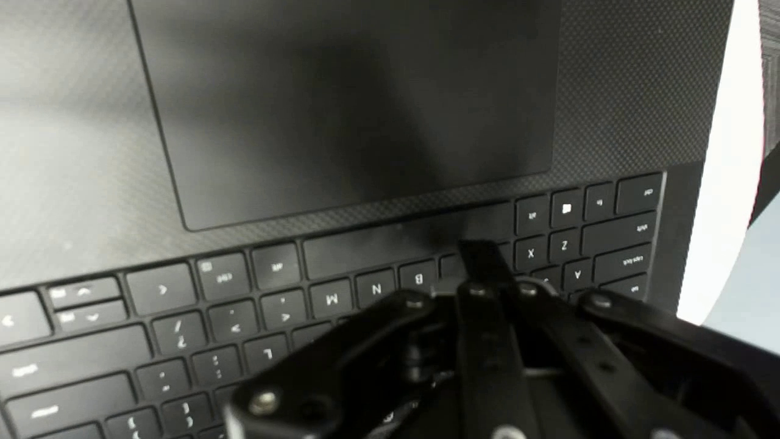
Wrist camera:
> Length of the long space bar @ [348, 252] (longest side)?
93 millimetres
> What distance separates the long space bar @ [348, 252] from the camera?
177 millimetres
